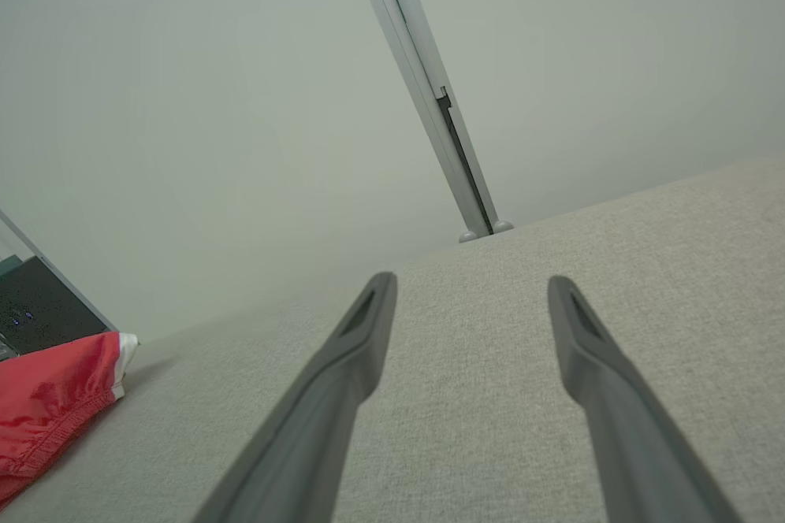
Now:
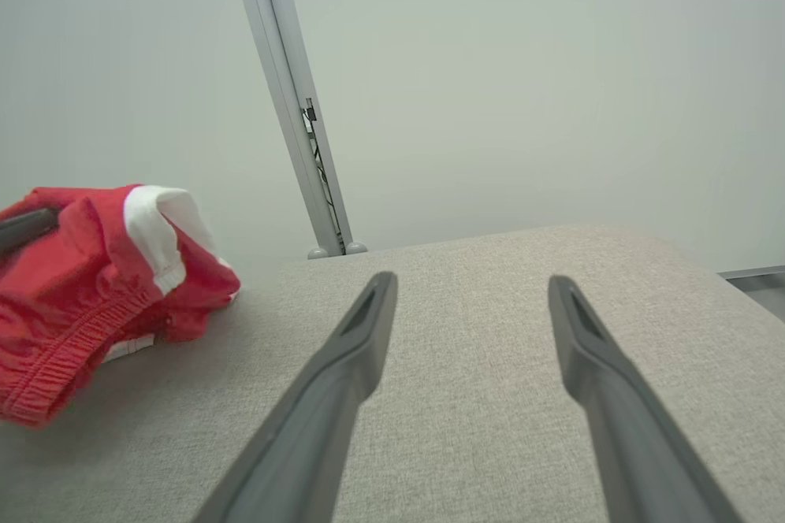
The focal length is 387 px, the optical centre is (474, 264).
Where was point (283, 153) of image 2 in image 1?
[426, 146]
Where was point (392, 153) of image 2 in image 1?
[528, 124]
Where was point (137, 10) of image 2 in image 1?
[290, 43]
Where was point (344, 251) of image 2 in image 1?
[491, 231]
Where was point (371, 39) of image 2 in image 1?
[495, 10]
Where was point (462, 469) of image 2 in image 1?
[725, 438]
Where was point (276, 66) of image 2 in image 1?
[410, 63]
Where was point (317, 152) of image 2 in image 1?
[457, 140]
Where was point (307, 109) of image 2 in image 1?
[443, 98]
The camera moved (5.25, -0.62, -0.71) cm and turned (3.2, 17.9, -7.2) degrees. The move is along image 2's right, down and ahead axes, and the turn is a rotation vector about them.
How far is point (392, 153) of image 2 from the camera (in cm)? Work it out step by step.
Match in image 1: (528, 124)
Lens distortion: small
With the camera's turn undone = (528, 124) rotated by (-3.2, -17.9, 7.2) degrees = (422, 148)
Shift in x = 422 - 392 = 30 px
Pixels from centre = 422 - 474 = -52 px
Depth = (focal length * move right - pixels from centre * move ahead) / shift = (387 * 5.25 - (-52) * (-0.71)) / 30 = (2031.75 - 36.92) / 30 = 1994.83 / 30 = 66.5 cm
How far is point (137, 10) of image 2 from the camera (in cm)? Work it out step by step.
Match in image 1: (290, 43)
Lens distortion: too large to triangulate
Depth ~ 51.4 cm
